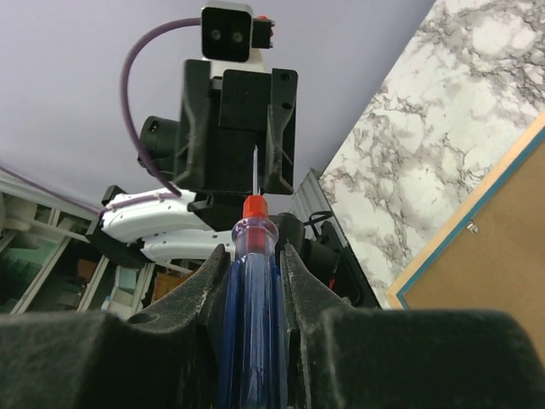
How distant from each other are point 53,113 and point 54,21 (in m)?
0.168

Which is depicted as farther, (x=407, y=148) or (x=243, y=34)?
(x=407, y=148)

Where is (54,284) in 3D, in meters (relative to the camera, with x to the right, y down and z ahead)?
(-1.550, 0.541, 2.312)

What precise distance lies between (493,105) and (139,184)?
0.670m

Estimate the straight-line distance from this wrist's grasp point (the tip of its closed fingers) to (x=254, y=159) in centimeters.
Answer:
12.2

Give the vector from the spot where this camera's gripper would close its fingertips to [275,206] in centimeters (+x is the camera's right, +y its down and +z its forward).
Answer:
(0.6, -2.0, 69.0)

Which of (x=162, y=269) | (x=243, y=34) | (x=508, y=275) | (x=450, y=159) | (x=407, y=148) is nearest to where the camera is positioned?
(x=243, y=34)

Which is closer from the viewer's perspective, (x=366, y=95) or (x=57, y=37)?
(x=57, y=37)

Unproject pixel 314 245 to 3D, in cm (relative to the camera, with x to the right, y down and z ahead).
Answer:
(6.3, 6.2, 53.8)

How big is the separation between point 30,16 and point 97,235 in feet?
1.310

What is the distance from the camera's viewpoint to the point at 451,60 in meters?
0.489

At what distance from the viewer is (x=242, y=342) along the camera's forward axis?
93 millimetres

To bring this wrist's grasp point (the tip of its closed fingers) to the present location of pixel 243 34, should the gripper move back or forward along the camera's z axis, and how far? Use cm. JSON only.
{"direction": "forward", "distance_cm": 12.4}

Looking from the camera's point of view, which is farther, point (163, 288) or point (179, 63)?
point (163, 288)

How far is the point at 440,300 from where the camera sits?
13.87 inches

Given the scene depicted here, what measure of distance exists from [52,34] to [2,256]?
236.3 centimetres

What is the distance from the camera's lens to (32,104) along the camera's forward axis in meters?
0.635

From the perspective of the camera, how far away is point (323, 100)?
709mm

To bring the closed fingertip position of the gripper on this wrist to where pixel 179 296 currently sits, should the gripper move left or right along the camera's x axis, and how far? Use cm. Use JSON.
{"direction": "left", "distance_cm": 1.9}

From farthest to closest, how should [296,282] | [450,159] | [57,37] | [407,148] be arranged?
[57,37]
[407,148]
[450,159]
[296,282]

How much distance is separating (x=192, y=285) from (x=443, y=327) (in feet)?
0.244

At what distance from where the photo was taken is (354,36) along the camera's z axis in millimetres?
646

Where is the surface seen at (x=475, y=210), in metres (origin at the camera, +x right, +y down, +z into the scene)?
(0.212, 0.004, 0.351)

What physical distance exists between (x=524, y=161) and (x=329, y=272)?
0.306 metres

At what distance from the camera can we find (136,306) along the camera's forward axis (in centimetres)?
234.4

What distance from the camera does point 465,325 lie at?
0.032 meters

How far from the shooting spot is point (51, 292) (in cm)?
226.2
